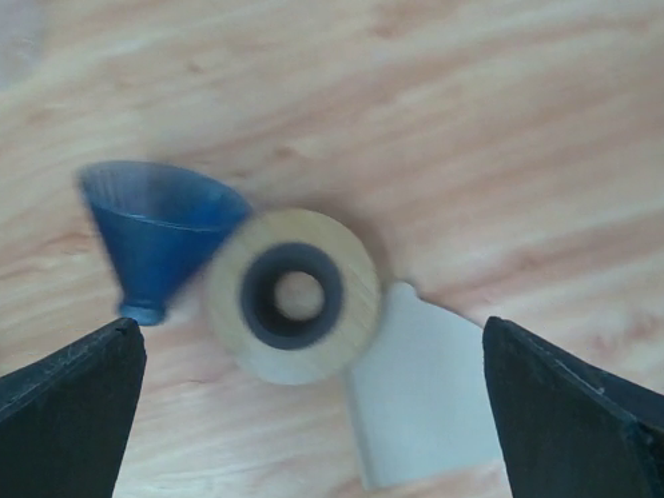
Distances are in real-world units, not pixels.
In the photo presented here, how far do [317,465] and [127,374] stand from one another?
230mm

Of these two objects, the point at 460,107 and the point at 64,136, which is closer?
the point at 460,107

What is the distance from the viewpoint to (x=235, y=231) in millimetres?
327

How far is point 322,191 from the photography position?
35.2 cm

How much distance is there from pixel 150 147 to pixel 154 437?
0.185 meters

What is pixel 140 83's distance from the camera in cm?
37.4

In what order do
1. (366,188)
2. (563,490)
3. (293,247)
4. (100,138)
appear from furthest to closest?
(100,138)
(366,188)
(293,247)
(563,490)

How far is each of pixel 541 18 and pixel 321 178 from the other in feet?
0.526

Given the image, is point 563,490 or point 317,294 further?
point 317,294

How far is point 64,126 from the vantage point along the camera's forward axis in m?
0.379

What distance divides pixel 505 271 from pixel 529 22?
14.9 centimetres

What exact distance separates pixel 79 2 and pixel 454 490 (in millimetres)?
395

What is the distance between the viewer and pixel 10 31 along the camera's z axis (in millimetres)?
382

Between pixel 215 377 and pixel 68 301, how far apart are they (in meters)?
0.111

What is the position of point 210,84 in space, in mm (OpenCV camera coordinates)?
(-78, -105, 368)

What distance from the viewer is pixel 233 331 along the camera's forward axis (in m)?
0.327

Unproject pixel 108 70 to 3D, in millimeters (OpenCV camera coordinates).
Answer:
(-149, -119, 378)

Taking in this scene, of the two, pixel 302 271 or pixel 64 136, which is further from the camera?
pixel 64 136

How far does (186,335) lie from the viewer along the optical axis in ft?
1.164

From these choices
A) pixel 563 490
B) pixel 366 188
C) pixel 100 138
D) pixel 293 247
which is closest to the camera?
pixel 563 490

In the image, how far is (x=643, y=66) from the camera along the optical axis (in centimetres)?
33.3

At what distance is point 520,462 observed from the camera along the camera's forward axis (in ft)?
0.398

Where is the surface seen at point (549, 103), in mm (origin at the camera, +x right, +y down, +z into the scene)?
(126, -85, 338)
